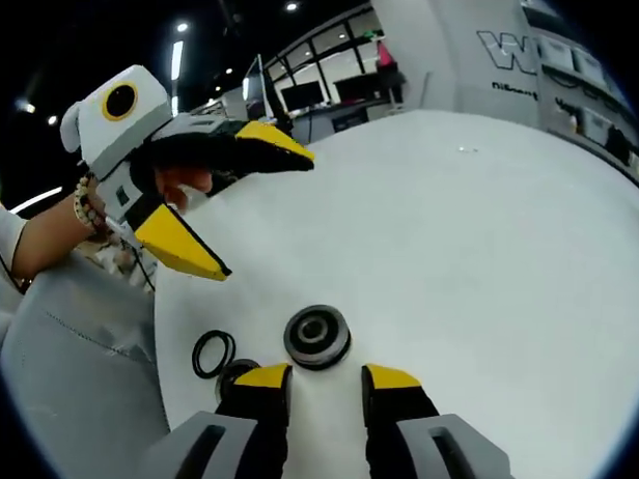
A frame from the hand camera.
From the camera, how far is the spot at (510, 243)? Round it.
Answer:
~14 cm
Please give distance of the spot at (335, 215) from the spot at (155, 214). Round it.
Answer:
~20 cm
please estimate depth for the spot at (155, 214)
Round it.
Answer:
~9 cm
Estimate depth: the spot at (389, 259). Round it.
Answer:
~18 cm
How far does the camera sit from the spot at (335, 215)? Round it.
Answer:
~26 cm
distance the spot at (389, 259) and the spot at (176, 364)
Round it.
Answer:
~22 cm
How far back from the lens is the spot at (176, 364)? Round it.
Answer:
~15 cm
